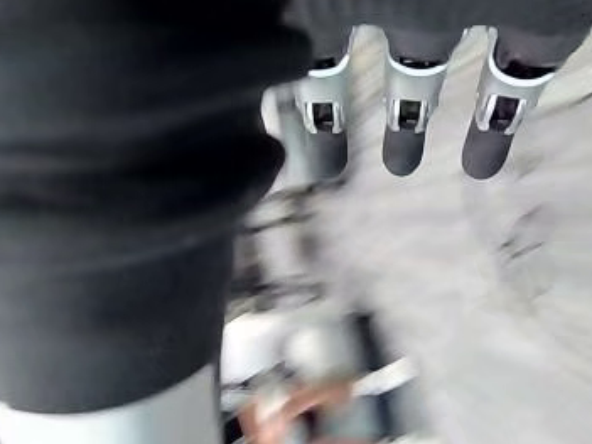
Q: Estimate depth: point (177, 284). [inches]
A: Approximately 2.8 in.
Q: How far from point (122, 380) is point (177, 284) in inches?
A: Approximately 0.8 in.
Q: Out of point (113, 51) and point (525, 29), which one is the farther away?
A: Point (525, 29).
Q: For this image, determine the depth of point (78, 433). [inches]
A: Approximately 3.2 in.
